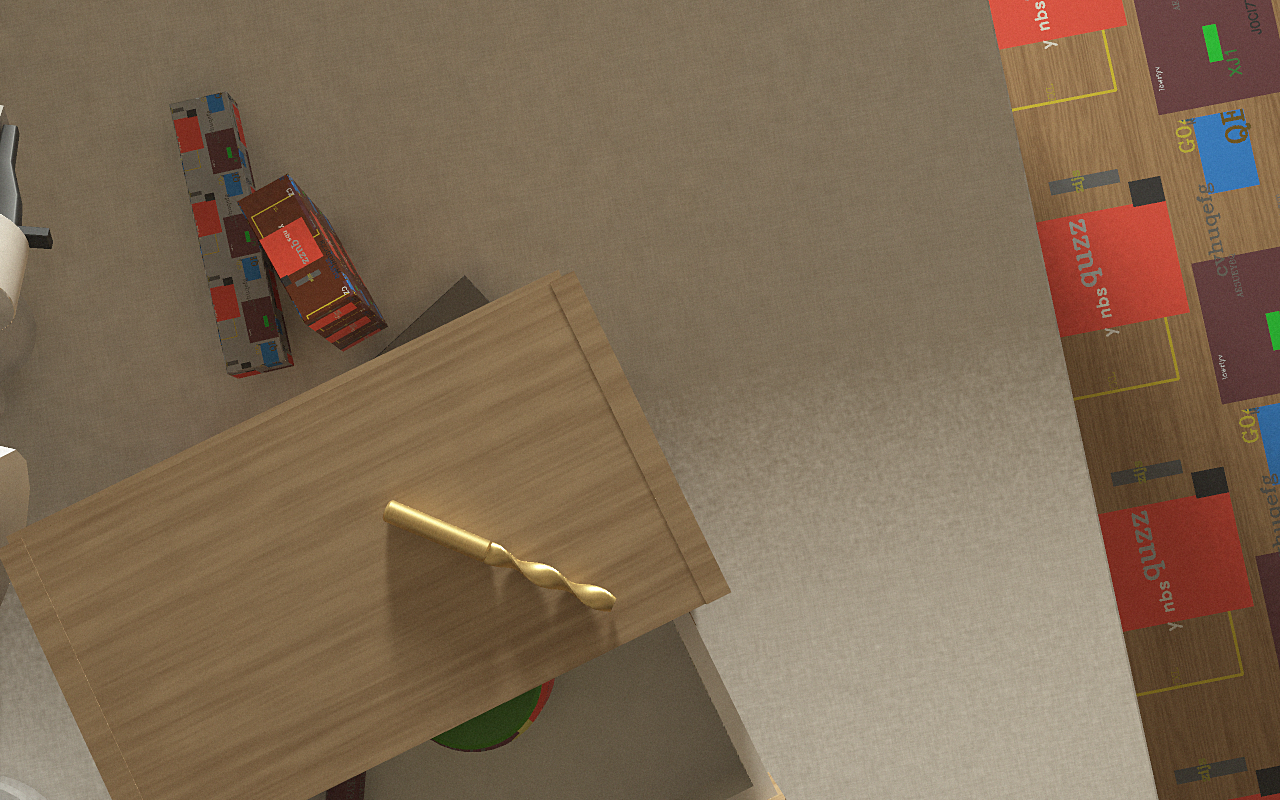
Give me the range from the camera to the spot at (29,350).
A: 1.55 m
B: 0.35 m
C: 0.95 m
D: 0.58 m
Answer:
A
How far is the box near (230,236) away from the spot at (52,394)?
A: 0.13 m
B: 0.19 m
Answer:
B
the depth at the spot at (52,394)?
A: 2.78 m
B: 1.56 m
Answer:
B
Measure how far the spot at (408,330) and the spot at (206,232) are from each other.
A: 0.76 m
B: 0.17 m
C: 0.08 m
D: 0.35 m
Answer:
B
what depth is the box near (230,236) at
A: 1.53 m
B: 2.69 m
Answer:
A
